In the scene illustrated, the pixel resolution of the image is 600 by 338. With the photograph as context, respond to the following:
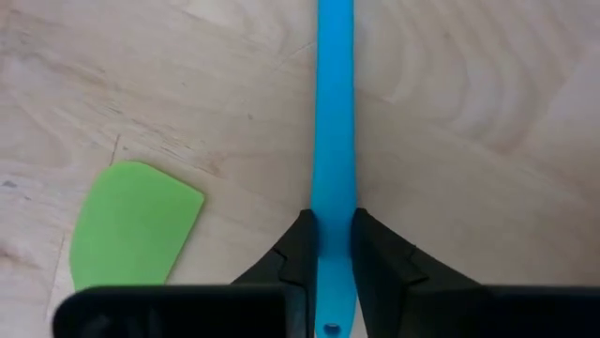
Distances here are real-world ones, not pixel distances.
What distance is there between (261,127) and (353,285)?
60 mm

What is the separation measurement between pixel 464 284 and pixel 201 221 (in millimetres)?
88

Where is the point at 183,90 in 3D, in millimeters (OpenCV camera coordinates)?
(-40, -27, 103)

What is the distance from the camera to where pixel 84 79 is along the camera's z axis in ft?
0.34

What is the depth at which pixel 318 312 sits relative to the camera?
9.7 cm

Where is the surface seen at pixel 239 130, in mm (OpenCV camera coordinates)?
(-21, -14, 105)

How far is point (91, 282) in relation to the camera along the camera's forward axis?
0.362 feet

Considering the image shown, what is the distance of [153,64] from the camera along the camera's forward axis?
102 mm

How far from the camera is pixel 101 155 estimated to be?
109 mm

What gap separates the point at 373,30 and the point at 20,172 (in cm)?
13.7

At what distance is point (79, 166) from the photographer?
11.1 centimetres

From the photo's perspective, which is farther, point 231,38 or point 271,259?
point 231,38

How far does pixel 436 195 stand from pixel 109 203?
11.4cm

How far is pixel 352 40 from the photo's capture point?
0.10 meters

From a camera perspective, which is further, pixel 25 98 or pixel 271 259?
pixel 25 98

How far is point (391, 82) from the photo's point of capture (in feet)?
0.32

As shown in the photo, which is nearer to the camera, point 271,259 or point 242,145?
point 271,259
